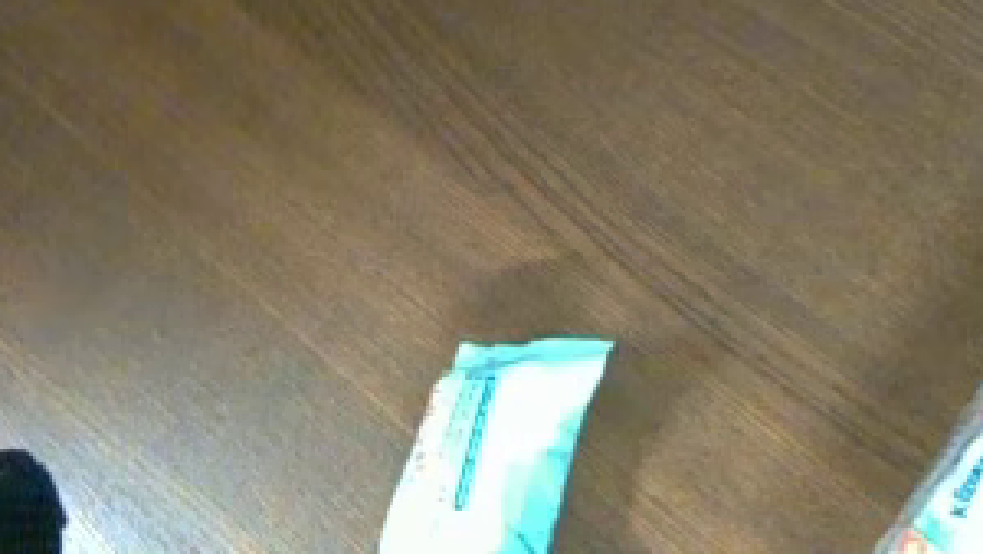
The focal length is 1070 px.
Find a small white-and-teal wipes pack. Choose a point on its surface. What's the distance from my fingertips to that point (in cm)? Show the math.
Where the fingertips would meet: pixel (644, 510), depth ≈ 9.5 cm
Small white-and-teal wipes pack: pixel (480, 490), depth ≈ 38.8 cm
Ahead = object depth - fingertip depth = 38.8 - 9.5 = 29.3 cm
Right of the fingertips ≈ -6.3 cm
Down from the fingertips ≈ 9.6 cm
Distance = √(ahead² + right² + down²) = √(29.3² + (-6.3)² + 9.6²) = 31.5 cm
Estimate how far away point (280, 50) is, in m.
0.522
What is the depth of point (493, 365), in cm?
41.2
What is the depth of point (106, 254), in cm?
48.6
